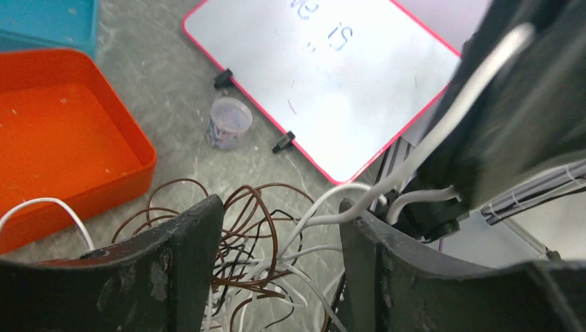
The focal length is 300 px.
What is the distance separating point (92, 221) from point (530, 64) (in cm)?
37.0

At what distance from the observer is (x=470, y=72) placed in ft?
0.20

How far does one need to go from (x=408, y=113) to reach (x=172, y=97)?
1.205 ft

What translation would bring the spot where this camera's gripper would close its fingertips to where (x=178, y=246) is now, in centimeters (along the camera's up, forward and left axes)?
(-0.7, -5.6, 3.0)

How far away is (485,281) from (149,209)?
1.183 ft

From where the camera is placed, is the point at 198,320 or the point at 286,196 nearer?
the point at 198,320

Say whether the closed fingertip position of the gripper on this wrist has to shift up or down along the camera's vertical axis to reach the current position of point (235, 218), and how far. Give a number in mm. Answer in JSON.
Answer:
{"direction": "down", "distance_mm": 50}

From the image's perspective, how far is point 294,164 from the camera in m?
0.50

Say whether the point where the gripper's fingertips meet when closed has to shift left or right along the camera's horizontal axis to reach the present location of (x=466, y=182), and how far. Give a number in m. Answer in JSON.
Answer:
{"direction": "right", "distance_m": 0.040}

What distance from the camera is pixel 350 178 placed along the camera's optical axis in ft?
1.51

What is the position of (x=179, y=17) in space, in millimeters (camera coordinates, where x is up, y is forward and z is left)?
(291, 574, 219)

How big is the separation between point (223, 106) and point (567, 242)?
1.02 metres

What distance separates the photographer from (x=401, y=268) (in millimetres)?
69

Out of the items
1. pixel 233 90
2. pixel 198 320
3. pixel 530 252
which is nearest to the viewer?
pixel 198 320

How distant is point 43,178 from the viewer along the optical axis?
311mm

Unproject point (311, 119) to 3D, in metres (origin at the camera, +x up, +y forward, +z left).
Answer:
(0.078, 0.483, -0.031)

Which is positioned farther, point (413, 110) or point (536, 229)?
point (536, 229)

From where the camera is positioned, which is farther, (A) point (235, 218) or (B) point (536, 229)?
(B) point (536, 229)

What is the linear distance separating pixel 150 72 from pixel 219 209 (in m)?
0.41

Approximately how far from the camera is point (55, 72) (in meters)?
0.36

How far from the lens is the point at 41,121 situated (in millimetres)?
341

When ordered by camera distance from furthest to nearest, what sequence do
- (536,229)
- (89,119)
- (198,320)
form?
(536,229) > (89,119) > (198,320)

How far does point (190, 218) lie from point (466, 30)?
621mm

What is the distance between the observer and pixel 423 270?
0.214 feet

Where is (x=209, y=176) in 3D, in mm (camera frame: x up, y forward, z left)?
(-11, 410, 114)

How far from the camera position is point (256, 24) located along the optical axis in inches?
20.58

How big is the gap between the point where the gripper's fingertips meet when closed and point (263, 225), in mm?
267
